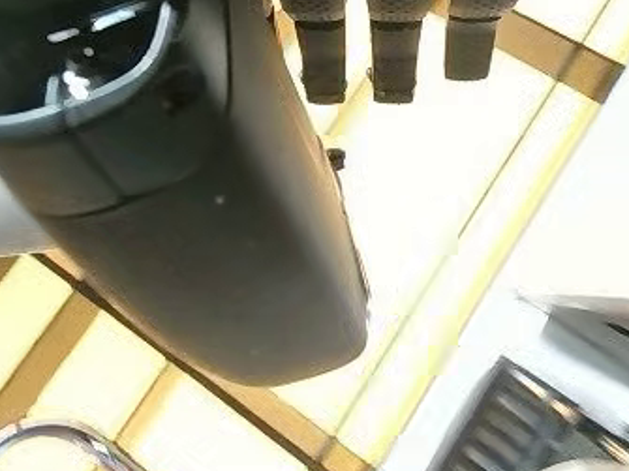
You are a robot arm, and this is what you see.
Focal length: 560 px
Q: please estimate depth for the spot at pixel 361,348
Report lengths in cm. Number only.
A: 11.6
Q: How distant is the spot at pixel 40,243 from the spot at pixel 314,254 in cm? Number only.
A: 12.3
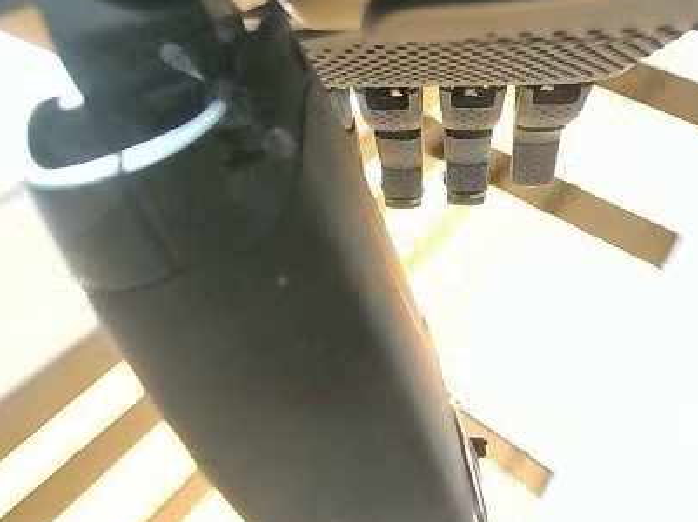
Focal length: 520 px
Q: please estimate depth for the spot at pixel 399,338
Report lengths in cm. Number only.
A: 7.6
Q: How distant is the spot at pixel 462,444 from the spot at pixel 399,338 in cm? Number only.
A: 4.3
